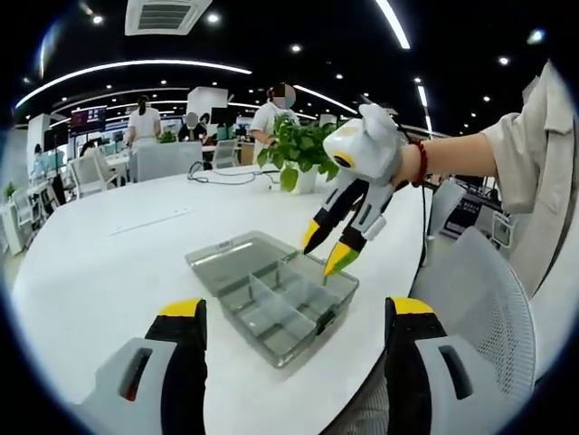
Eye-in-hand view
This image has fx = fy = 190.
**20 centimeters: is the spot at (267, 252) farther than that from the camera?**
Yes.

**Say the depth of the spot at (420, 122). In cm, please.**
About 442.7 centimeters.

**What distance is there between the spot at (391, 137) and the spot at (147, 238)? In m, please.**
About 0.496 meters.

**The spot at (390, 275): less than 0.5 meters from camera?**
Yes.

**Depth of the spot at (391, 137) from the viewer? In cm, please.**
About 16.0 centimeters.

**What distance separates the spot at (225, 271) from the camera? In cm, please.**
About 26.7 centimeters.

